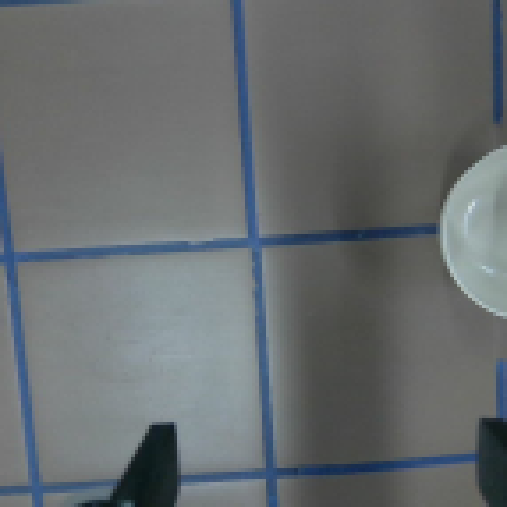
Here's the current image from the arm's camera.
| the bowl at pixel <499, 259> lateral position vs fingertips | Right: 198 millimeters |
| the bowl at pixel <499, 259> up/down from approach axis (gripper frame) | Up: 19 millimeters |
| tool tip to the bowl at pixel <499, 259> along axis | 326 millimeters |
